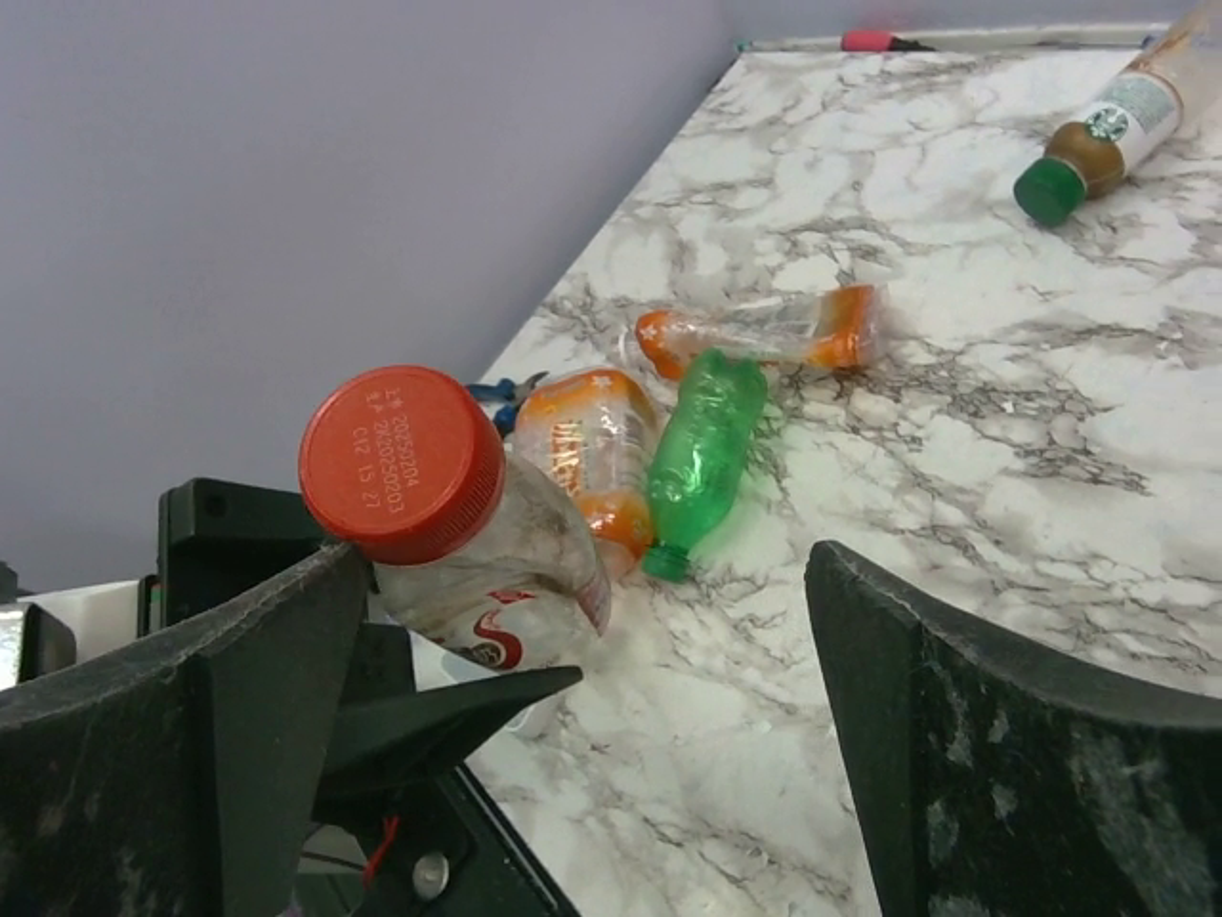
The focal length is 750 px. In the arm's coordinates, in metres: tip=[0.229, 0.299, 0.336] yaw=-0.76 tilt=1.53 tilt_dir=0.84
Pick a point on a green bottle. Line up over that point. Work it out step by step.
Green bottle: at (697, 467)
Where the gripper would land: (926, 839)
Offset right in the picture: about -0.082 m
Offset up in the picture: about 0.226 m
Picture right, in the arm's axes = (cos(yaw), sin(yaw)) = (cos(-0.76), sin(-0.76)) = (0.725, -0.689)
Picture up, in the arm's axes = (-sin(yaw), cos(yaw)) = (0.689, 0.725)
Move = offset right * picture right + offset up * picture up = -0.082 * (0.725, -0.689) + 0.226 * (0.689, 0.725) = (0.096, 0.220) m
New position = tip + move = (0.229, 0.299) + (0.096, 0.220) = (0.325, 0.519) m
Length of the move = sqrt(0.096^2 + 0.220^2) = 0.240 m
Lined up already (within 0.02 m)? 0.240 >= 0.02, so no
